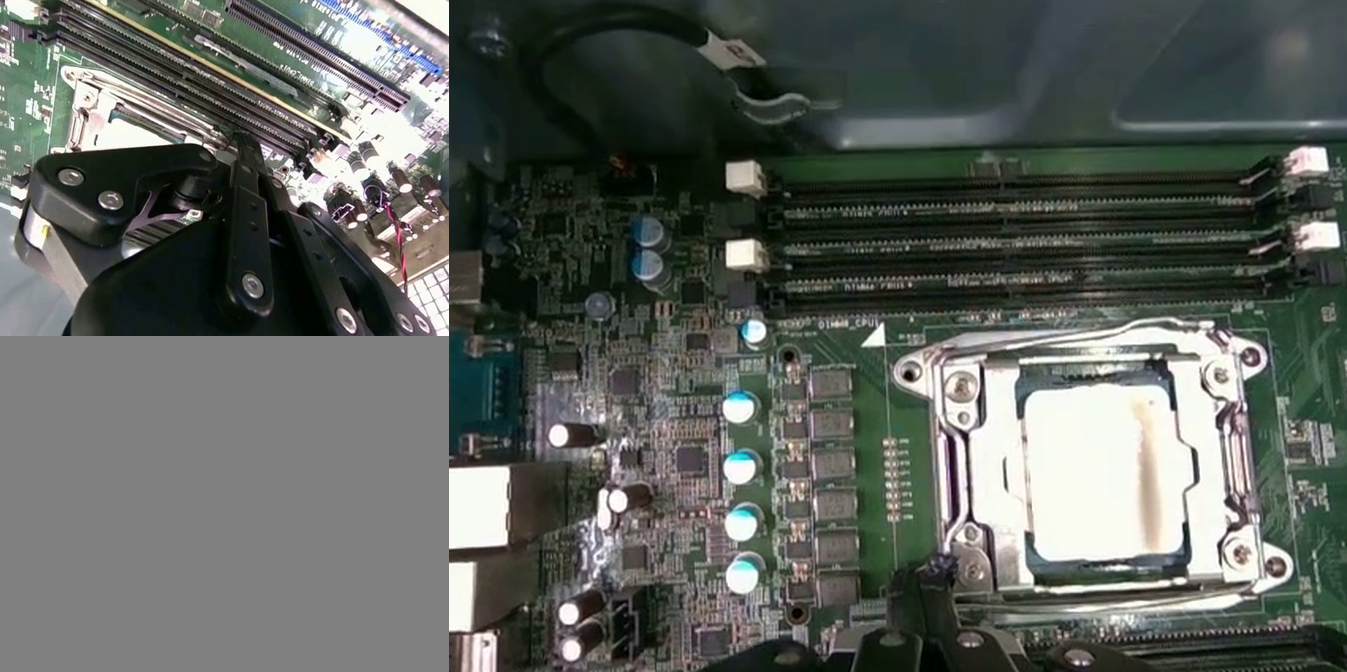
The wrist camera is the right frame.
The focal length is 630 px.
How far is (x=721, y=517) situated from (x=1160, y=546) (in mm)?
112

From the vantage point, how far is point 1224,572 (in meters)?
0.161

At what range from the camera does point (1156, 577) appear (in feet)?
0.525

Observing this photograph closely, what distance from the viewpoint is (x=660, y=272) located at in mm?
161

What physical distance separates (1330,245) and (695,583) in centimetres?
18.5

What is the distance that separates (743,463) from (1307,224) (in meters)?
0.158

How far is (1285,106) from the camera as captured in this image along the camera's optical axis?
17.2 cm

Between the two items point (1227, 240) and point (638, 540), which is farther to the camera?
point (1227, 240)

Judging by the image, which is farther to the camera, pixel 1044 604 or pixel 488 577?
pixel 1044 604

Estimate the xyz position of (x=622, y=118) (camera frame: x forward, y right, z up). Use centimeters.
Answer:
(15.4, -6.8, 5.4)

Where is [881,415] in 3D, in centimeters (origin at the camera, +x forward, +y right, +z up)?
(16.7, -0.5, -2.1)

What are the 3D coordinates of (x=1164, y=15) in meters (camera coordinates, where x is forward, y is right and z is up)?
(0.132, 0.055, 0.067)

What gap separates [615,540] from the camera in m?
0.157

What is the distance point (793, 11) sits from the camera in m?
0.127

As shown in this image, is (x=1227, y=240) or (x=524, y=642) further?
(x=1227, y=240)

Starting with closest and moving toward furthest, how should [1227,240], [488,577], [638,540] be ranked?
[488,577] → [638,540] → [1227,240]

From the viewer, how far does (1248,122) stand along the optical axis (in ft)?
0.587

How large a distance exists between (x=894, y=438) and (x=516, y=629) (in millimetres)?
104

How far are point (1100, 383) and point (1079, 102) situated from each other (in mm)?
73

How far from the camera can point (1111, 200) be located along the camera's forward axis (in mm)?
180

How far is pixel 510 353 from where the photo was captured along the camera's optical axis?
161 mm

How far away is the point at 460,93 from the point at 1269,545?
0.217 m

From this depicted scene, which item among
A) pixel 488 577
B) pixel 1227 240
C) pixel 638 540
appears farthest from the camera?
pixel 1227 240
